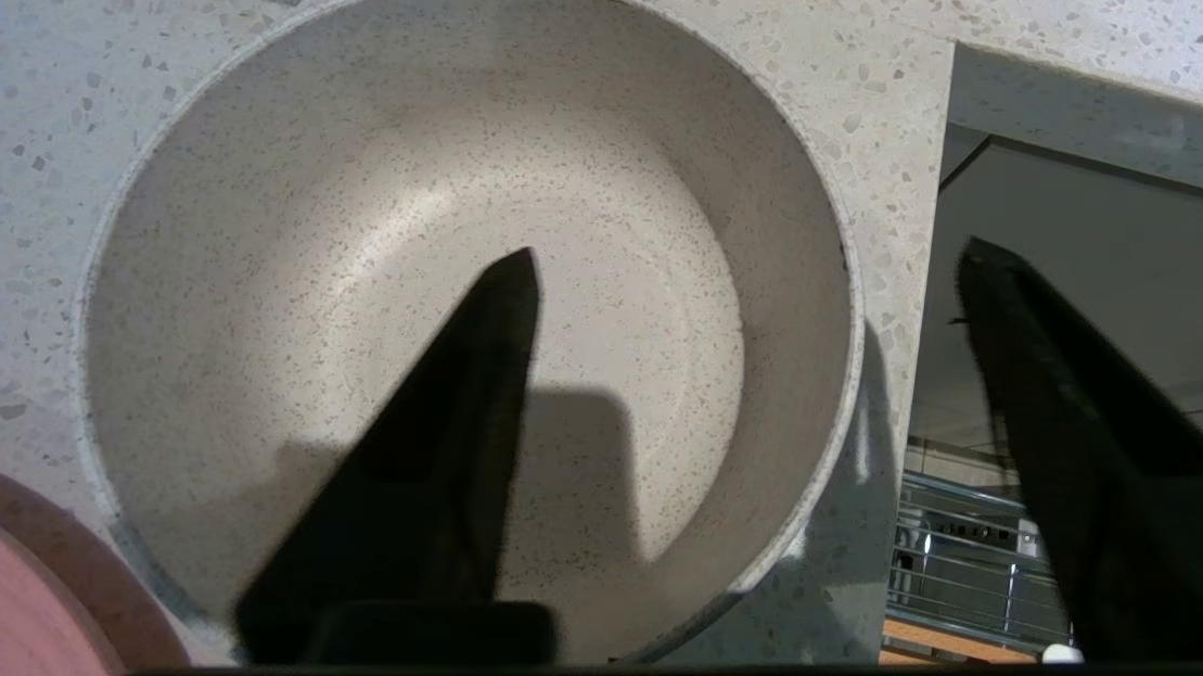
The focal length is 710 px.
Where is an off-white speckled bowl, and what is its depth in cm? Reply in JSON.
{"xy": [478, 115], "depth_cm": 15.5}
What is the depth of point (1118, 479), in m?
0.07
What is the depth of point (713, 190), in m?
0.16
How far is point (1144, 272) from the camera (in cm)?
31.2
